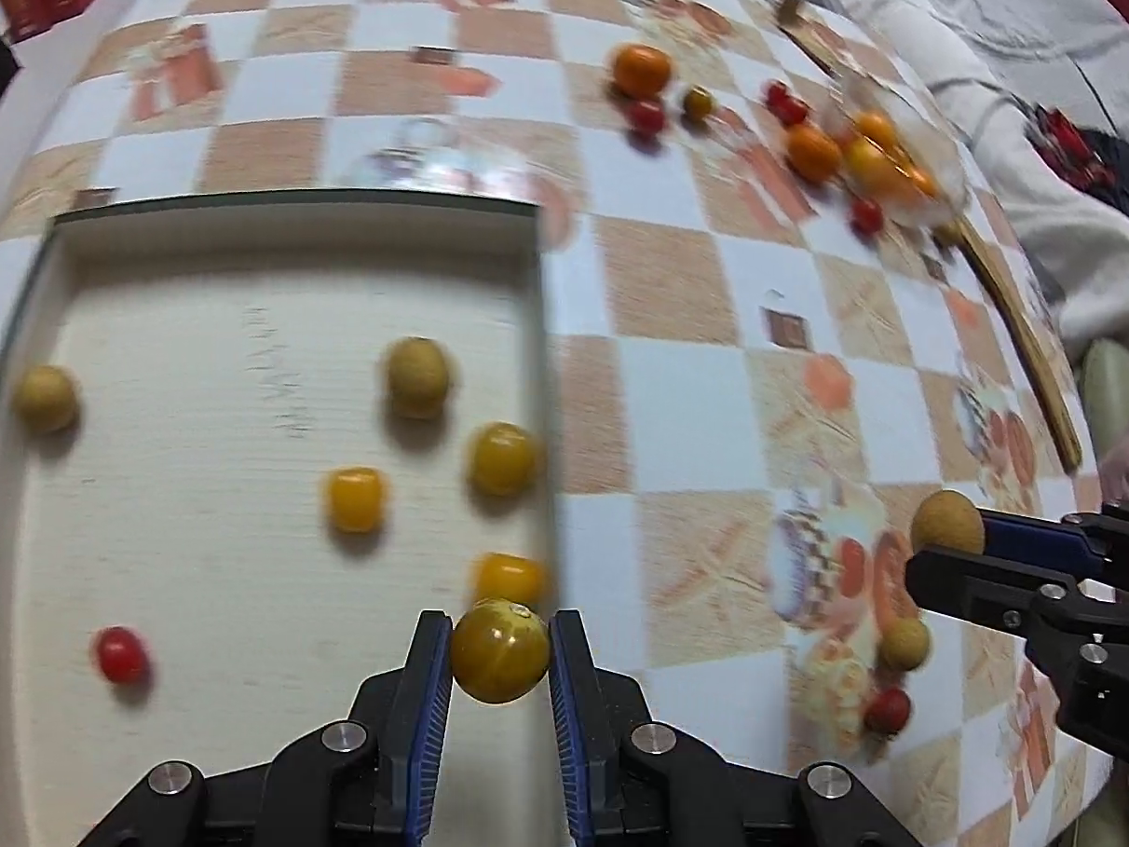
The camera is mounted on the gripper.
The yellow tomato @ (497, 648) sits 11 cm from the camera.
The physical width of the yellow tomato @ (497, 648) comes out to 2 cm.
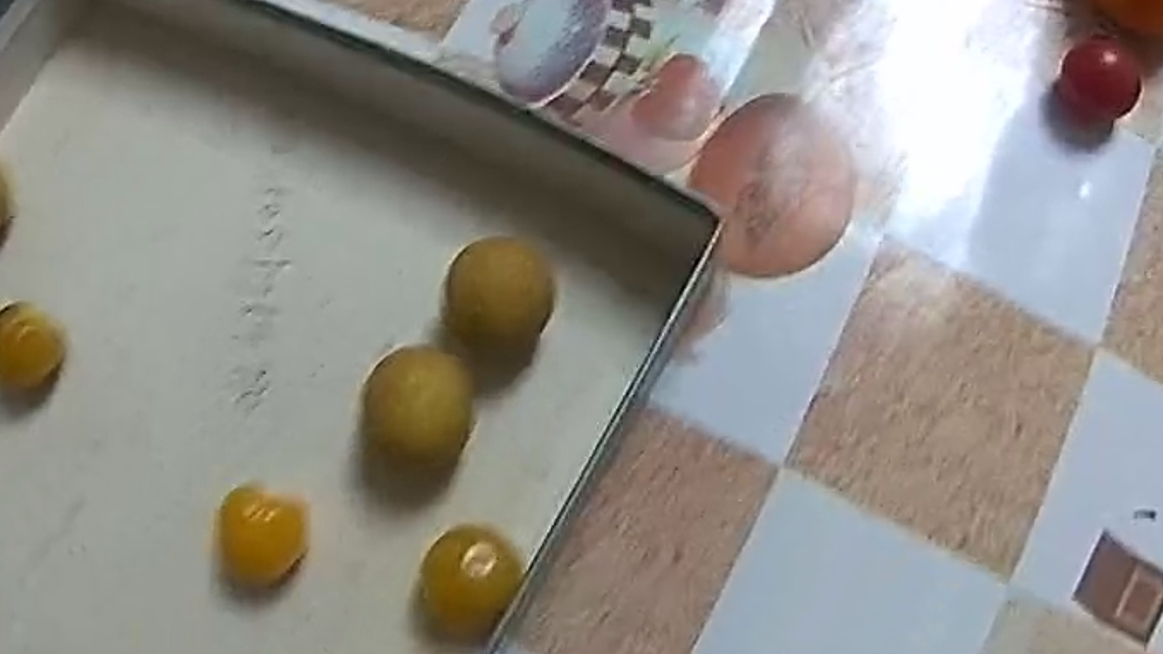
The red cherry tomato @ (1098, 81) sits 23 cm from the camera.
